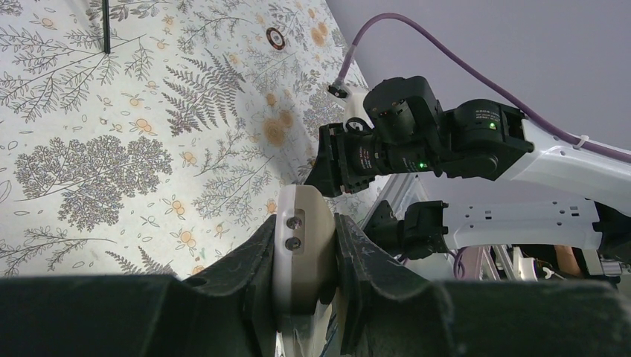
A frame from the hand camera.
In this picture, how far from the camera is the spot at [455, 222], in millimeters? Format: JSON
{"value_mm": 499}

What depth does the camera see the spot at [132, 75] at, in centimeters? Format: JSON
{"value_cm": 34.9}

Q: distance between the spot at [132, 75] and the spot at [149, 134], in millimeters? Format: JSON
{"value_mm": 68}

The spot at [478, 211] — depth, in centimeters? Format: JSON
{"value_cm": 49.4}

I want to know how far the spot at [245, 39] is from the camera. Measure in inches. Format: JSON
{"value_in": 19.5}

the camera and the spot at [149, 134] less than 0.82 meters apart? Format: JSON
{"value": true}

